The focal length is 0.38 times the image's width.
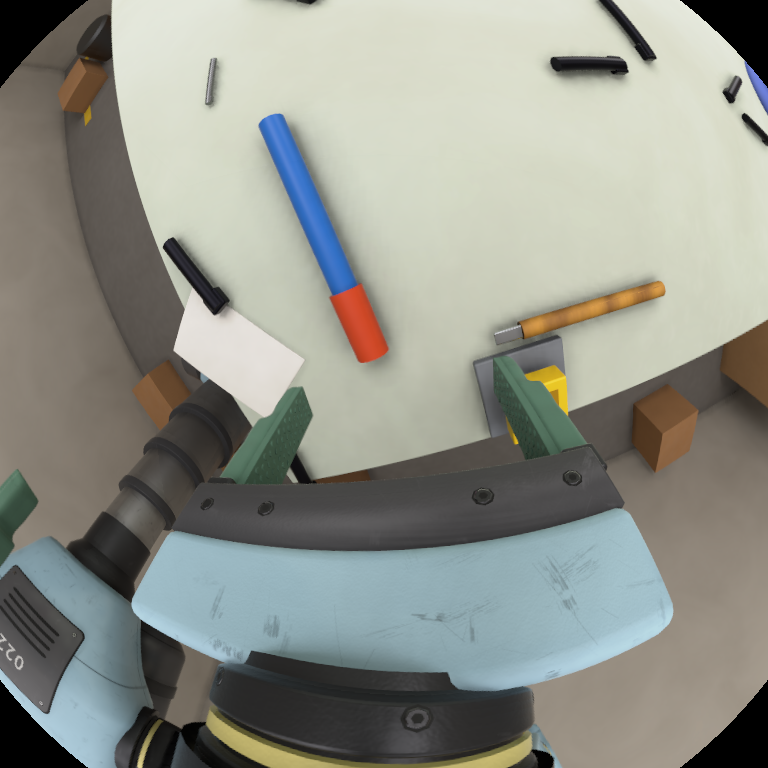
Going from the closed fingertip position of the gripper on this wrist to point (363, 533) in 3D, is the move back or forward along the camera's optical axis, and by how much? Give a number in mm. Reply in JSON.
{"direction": "back", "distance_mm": 99}

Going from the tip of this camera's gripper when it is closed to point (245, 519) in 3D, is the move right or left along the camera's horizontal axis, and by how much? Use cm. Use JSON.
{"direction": "left", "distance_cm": 4.1}

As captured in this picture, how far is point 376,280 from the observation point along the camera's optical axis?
0.226 meters

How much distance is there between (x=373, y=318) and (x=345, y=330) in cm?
2.4

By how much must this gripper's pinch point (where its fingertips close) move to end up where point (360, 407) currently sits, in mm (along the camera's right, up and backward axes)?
(-30, -21, -131)

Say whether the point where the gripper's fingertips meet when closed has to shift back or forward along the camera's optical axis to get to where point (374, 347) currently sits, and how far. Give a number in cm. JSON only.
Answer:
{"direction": "forward", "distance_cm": 7.3}

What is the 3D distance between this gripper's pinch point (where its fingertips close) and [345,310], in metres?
0.089

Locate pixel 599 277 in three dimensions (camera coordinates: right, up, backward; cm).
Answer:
(19.4, 9.6, -20.1)

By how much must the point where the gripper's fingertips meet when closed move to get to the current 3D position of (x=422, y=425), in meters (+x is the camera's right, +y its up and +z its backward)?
(0.031, -0.039, -0.135)

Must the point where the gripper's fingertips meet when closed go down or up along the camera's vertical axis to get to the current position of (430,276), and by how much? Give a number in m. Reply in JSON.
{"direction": "up", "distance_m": 0.088}

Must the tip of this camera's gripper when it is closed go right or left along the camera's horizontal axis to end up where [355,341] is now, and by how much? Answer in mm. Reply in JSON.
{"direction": "left", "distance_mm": 29}

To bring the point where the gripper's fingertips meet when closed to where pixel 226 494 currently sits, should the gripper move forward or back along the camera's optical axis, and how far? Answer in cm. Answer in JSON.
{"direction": "back", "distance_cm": 8.4}

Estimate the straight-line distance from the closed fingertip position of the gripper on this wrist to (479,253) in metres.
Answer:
0.137

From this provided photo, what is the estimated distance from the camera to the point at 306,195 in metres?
0.175

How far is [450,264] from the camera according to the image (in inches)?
8.43

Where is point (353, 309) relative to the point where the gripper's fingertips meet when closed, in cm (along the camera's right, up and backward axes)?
(-3.0, 5.7, -5.8)

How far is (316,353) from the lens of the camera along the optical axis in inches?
10.24

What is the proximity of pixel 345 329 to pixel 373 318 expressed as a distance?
0.077 feet

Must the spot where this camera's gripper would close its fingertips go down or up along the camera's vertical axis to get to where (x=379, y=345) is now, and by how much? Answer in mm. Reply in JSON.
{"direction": "up", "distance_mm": 32}

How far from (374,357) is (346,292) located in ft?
0.181
